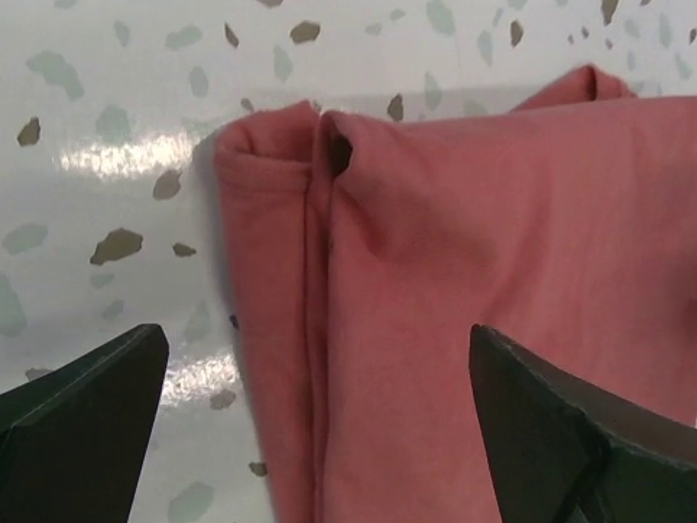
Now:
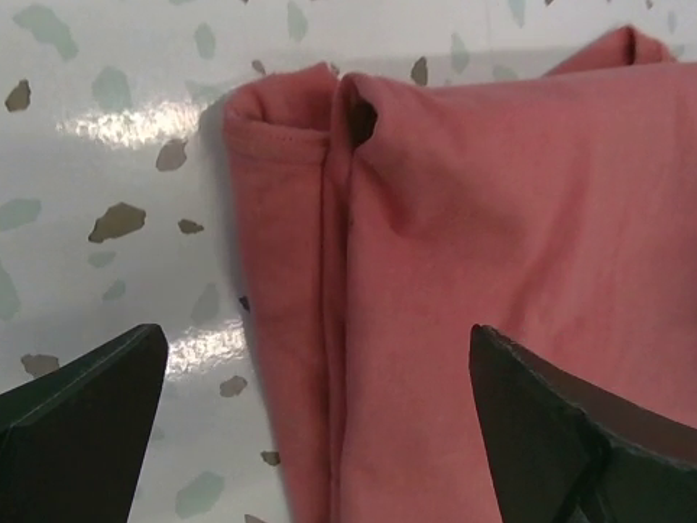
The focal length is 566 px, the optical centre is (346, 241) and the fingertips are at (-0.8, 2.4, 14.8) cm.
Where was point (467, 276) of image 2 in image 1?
[441, 296]
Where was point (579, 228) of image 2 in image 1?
[545, 252]
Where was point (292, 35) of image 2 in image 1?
[278, 75]
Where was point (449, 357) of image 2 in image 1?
[424, 371]
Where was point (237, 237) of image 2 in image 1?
[227, 260]
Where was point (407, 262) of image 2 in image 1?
[384, 282]
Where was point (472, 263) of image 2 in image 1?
[445, 284]
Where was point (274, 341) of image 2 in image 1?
[261, 357]
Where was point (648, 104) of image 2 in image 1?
[606, 137]
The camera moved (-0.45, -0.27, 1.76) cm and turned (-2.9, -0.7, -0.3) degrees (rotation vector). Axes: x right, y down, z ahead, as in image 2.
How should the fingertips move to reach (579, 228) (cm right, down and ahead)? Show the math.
In image 1: (545, 252)
Lens distortion: small
With the camera's turn undone = (545, 252) rotated by (2.9, 0.7, 0.3) degrees = (553, 224)
Parallax in x = 553 - 579 = -26 px
Pixels from centre = 553 - 346 = 207 px
Depth = (focal length * move right - pixels from centre * move ahead) / parallax = (566 * (-0.45) - 207 * 1.76) / (-26) = (-254.7 - 364.32) / (-26) = -619.02 / (-26) = 23.8 cm
Right of the camera = (x - centre x) * depth / focal length = (579 - 346) * 23.8 / 566 = 9.8 cm
Down from the camera = (y - centre y) * depth / focal length = (228 - 241) * 23.8 / 566 = -0.5 cm
From the fingertips = (right, down, depth) - fingertips = (9.8, -0.5, 23.8) - (-0.8, 2.4, 14.8) = (10.6, -2.9, 9.0) cm
Between the fingers? no
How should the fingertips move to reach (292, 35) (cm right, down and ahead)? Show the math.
In image 1: (278, 75)
Lens distortion: small
With the camera's turn undone = (278, 75) rotated by (2.9, 0.7, 0.3) degrees = (285, 43)
Parallax in y = 43 - 35 = 8 px, too small to triangulate
Depth ≈ 20.6 cm
Right of the camera = (x - centre x) * depth / focal length = (292 - 346) * 20.6 / 566 = -2.0 cm
Down from the camera = (y - centre y) * depth / focal length = (35 - 241) * 20.6 / 566 = -7.5 cm
From the fingertips = (right, down, depth) - fingertips = (-2.0, -7.5, 20.6) - (-0.8, 2.4, 14.8) = (-1.2, -9.9, 5.8) cm
Between the fingers? no
